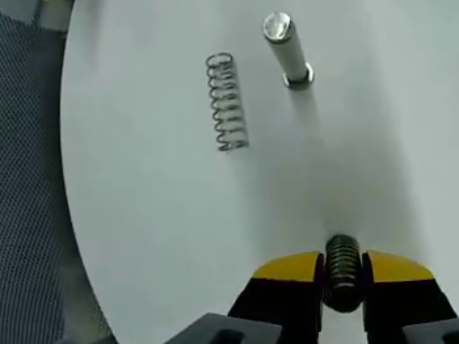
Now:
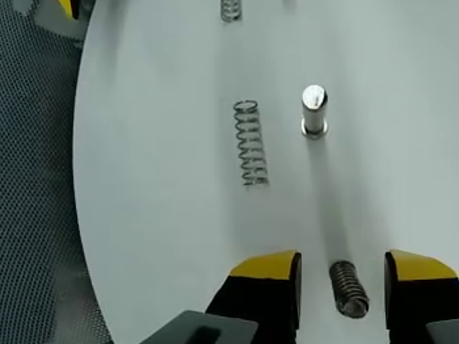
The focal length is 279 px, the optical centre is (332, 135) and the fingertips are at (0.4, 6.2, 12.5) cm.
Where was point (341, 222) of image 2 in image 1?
[336, 187]
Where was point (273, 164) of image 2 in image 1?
[254, 124]
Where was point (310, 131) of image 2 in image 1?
[292, 82]
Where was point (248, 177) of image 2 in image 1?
[223, 140]
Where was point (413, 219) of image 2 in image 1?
[423, 180]
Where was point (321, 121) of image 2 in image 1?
[304, 67]
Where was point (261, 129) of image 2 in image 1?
[239, 85]
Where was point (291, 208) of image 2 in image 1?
[278, 173]
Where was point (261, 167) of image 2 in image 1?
[239, 127]
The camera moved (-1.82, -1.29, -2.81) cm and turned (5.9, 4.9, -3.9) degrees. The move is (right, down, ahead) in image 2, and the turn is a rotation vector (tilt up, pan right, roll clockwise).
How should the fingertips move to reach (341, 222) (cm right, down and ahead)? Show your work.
Match in image 1: (336, 187)
Lens distortion: small
Corrected for the turn = (336, 187) rotated by (-5.9, -4.9, 3.9) degrees = (307, 217)
Shift in x = 307 - 341 = -34 px
Pixels from centre = 307 - 332 = -25 px
Depth = (focal length × move right - pixels from centre × move ahead) / shift = (279 × (-1.82) - (-25) × (-2.81)) / (-34) = (-507.78 - 70.25) / (-34) = -578.03 / (-34) = 17.0 cm
Right of the camera ≈ 0.6 cm
Down from the camera ≈ 5.5 cm
From the fingertips = (right, down, depth) - fingertips = (0.6, 5.5, 17.0) - (0.4, 6.2, 12.5) = (0.2, -0.7, 4.5) cm
Between the fingers? no
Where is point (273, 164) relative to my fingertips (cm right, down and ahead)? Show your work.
Match in image 1: (254, 124)
Lens distortion: small
Corrected for the turn = (254, 124) rotated by (-5.9, -4.9, 3.9) degrees = (228, 147)
Shift in x = 228 - 273 = -45 px
Pixels from centre = 228 - 332 = -104 px
Depth = (focal length × move right - pixels from centre × move ahead) / shift = (279 × (-1.82) - (-104) × (-2.81)) / (-45) = (-507.78 - 292.24) / (-45) = -800.02 / (-45) = 17.8 cm
Right of the camera = (x - centre x) × depth / focal length = (273 - 332) × 17.8 / 279 = -3.8 cm
Down from the camera = (y - centre y) × depth / focal length = (164 - 135) × 17.8 / 279 = 1.9 cm
From the fingertips = (right, down, depth) - fingertips = (-3.8, 1.9, 17.8) - (0.4, 6.2, 12.5) = (-4.2, -4.3, 5.3) cm
Between the fingers? no
